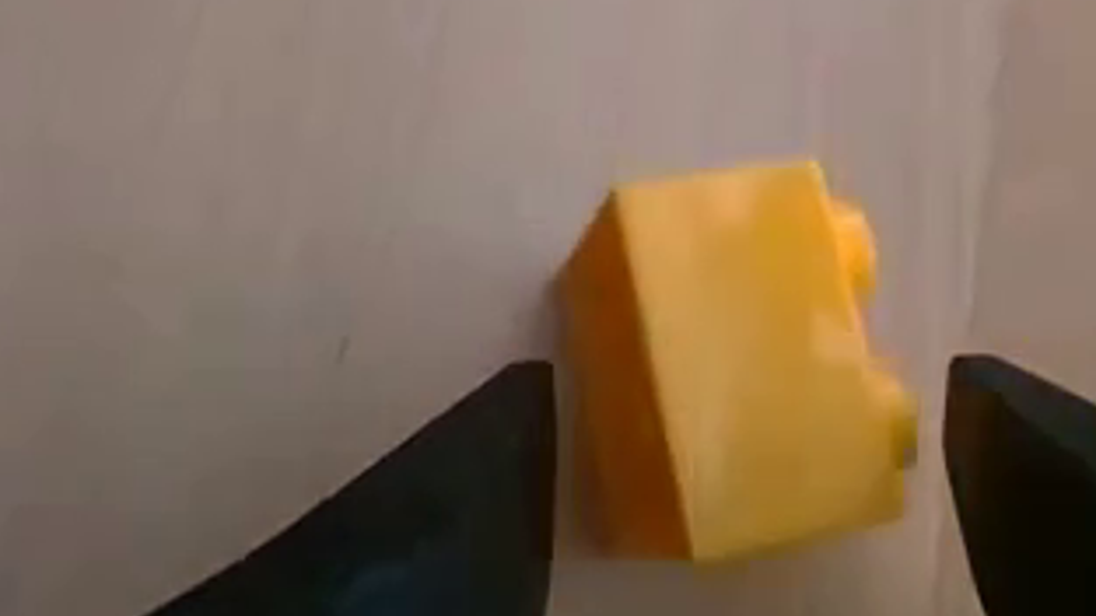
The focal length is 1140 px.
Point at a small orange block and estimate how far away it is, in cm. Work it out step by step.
Location: (751, 418)
Edges: (687, 178), (776, 545)
Size in the image = √((776 − 687)² + (545 − 178)²) = 378 px
Actual size ≈ 3.1 cm
Distance = focal length × actual size / size in the image = 1140 × 3.1 / 378 = 9.3 cm
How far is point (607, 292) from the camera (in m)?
0.104
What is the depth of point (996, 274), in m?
0.136
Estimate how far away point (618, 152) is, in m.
0.130
